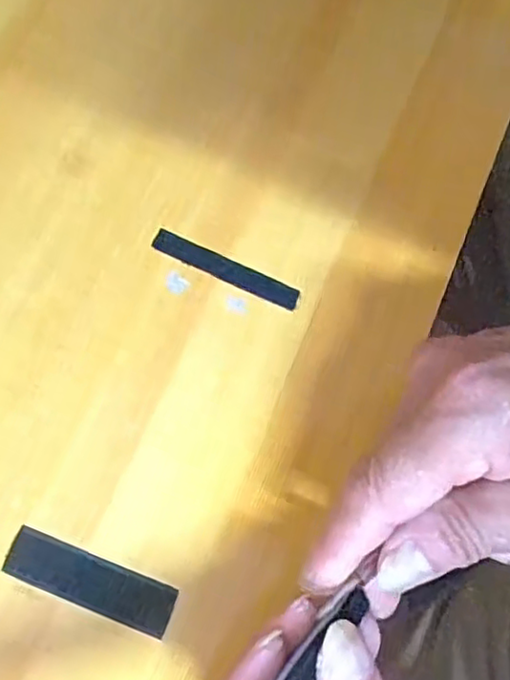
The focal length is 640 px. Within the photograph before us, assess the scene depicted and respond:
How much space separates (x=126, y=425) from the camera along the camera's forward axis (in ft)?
0.918

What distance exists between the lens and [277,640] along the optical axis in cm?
20.6

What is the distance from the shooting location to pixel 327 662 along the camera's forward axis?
19.6 cm

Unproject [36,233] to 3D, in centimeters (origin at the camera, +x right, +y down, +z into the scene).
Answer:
(-10.1, -5.0, 29.9)

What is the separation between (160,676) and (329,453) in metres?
0.110

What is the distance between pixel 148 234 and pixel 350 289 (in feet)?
0.317

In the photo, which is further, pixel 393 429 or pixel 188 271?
pixel 188 271

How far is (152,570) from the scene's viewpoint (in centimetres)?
26.3

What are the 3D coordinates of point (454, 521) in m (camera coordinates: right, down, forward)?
(0.063, 0.057, 0.203)

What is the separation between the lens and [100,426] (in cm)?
27.9

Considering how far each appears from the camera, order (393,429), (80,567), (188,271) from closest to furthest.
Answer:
(393,429) < (80,567) < (188,271)

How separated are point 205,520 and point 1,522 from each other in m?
0.084

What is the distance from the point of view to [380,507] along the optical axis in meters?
0.194

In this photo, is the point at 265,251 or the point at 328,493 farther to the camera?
the point at 265,251

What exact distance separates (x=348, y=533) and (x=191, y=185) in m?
0.180

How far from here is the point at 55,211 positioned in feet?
0.989

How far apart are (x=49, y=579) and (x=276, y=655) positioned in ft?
0.351

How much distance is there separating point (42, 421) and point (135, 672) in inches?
4.24

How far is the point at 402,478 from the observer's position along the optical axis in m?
0.189

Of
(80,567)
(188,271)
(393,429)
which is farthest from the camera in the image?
(188,271)

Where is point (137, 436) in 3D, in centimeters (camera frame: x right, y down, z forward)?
(-5.1, 4.2, 27.9)

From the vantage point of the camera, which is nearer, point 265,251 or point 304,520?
point 304,520

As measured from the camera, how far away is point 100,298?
11.48 inches
